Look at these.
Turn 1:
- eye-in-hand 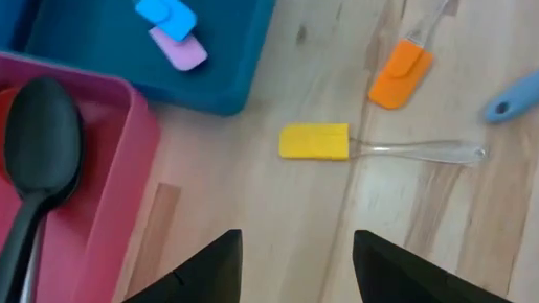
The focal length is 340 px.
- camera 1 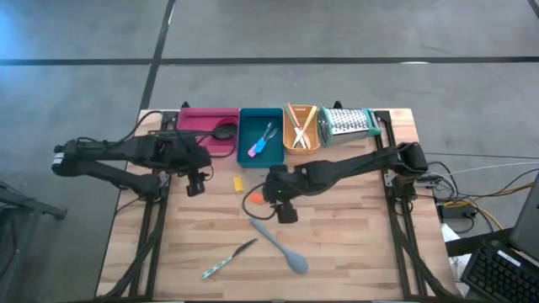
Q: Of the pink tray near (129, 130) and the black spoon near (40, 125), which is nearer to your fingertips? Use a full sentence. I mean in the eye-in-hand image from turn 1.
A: Looking at the pink tray near (129, 130) and the black spoon near (40, 125), the one closer to the robot's fingers is the pink tray.
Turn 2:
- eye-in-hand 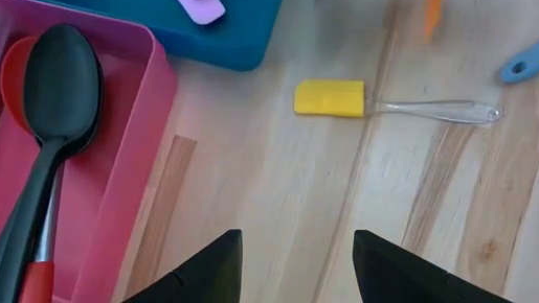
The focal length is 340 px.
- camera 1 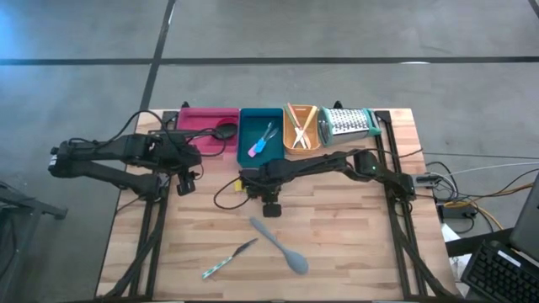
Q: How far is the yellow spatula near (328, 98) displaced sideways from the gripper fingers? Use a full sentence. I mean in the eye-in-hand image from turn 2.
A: The left/right gap between the gripper fingers and the yellow spatula near (328, 98) measures 42 mm right.
